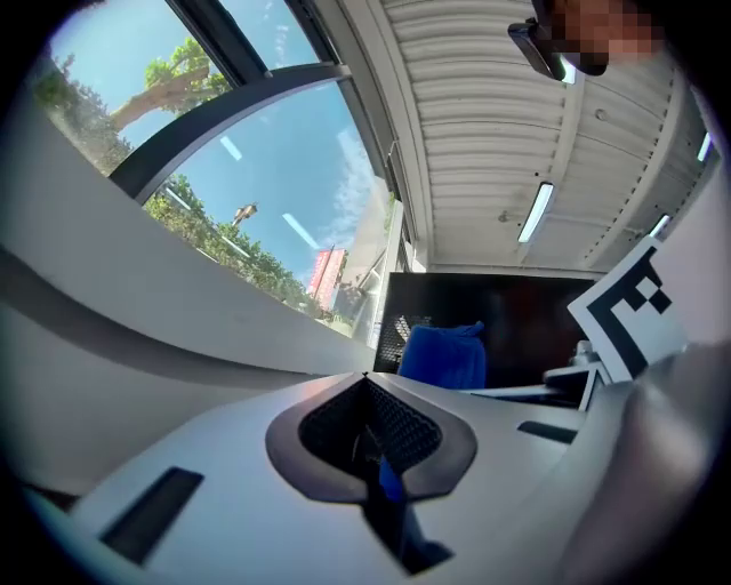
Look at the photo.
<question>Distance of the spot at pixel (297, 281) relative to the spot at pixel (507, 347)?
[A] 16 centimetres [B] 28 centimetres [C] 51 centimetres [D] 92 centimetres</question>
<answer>D</answer>
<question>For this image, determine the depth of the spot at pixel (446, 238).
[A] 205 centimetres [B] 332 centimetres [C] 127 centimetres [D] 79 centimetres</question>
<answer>B</answer>
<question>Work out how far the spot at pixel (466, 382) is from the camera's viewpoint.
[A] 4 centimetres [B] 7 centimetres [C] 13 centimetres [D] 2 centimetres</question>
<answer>C</answer>
